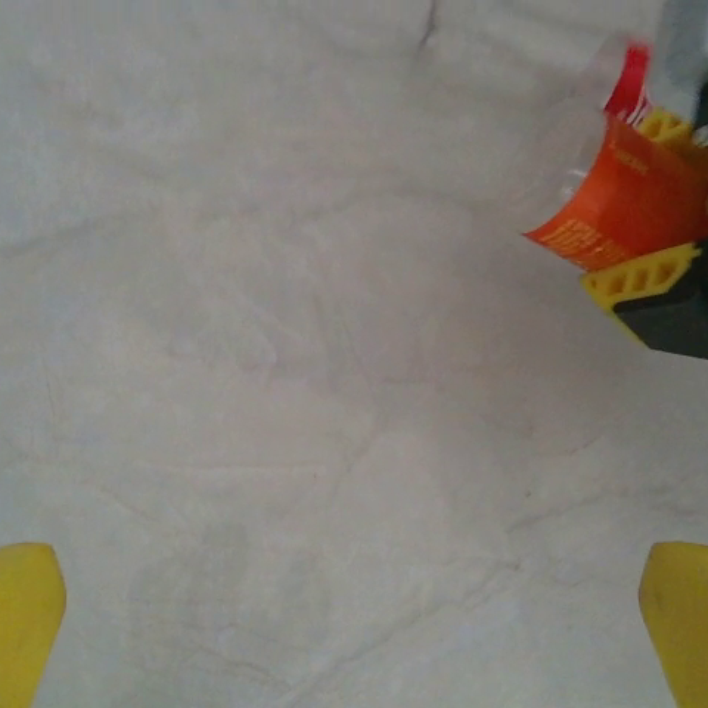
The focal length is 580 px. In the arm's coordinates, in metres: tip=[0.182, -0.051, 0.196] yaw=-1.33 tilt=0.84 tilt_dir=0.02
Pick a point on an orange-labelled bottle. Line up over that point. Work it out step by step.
Orange-labelled bottle: pixel (617, 214)
Spot straight below the gripper: (254, 573)
Error right in the image ≈ 0.123 m
Error up in the image ≈ 0.128 m
Image right, in the arm's axes = (cos(yaw), sin(yaw)) = (cos(-1.33), sin(-1.33)) = (0.238, -0.971)
Image up, in the arm's axes = (-sin(yaw), cos(yaw)) = (0.971, 0.238)
Move = error right × image right + error up × image up = 0.123 × (0.238, -0.971) + 0.128 × (0.971, 0.238) = (0.154, -0.089) m
Goal = tip + move = (0.182, -0.051) + (0.154, -0.089) = (0.336, -0.140) m
Length of the move = √(0.154² + (-0.089)²) = 0.178 m
Lined up already (within 0.02 m)? 0.178 ≥ 0.02, so no
